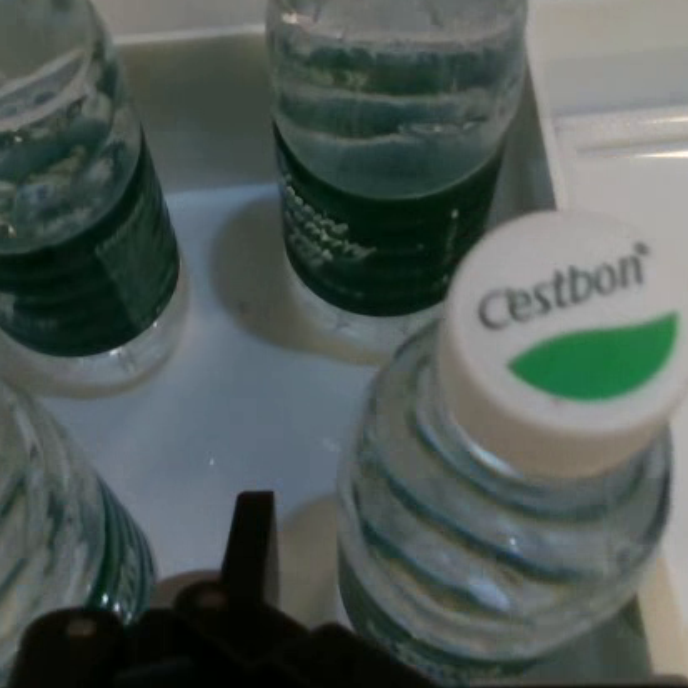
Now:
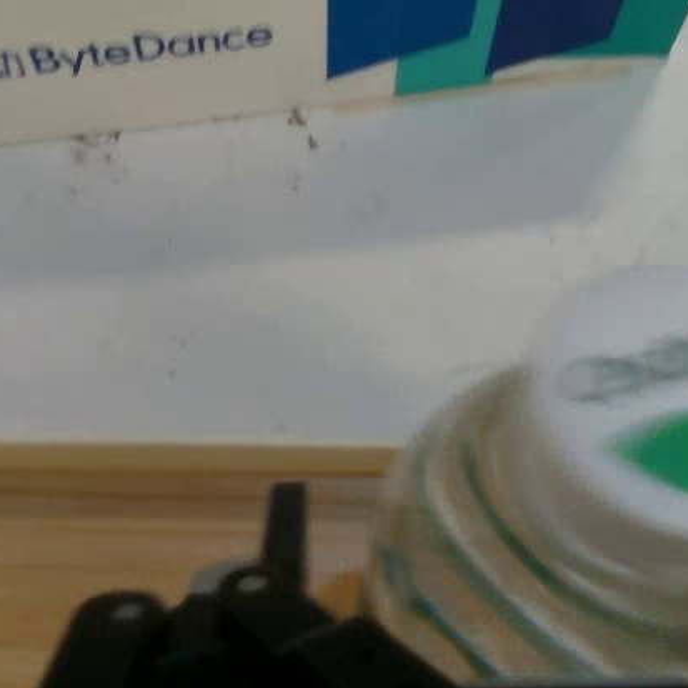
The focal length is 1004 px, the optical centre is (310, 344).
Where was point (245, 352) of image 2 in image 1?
out of view
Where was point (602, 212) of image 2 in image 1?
out of view
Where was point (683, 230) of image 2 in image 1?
out of view
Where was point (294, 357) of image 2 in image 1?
out of view
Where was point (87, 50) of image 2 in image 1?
out of view
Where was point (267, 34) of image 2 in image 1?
out of view
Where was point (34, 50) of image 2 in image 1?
out of view
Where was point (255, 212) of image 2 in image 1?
out of view
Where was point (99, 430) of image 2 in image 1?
out of view
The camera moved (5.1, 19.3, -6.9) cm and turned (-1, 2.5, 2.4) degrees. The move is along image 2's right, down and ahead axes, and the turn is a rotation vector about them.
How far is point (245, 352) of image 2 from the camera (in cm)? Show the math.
In image 1: out of view, so can't triangulate
Estimated depth ≈ 32.1 cm
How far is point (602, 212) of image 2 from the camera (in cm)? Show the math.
In image 1: out of view, so can't triangulate
Estimated depth ≈ 33.7 cm
